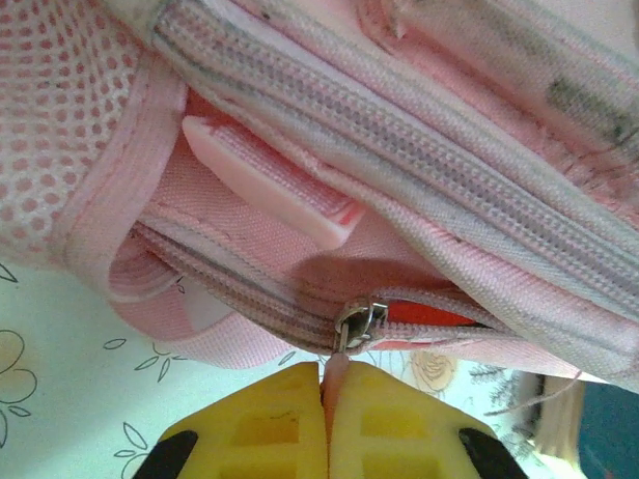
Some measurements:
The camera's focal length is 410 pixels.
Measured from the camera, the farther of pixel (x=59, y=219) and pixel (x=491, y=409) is pixel (x=491, y=409).
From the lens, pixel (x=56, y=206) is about 0.067 meters away.
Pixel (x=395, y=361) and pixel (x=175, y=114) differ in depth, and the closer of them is pixel (x=175, y=114).
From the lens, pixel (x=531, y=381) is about 0.208 meters away.
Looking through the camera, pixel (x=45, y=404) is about 0.108 meters away.
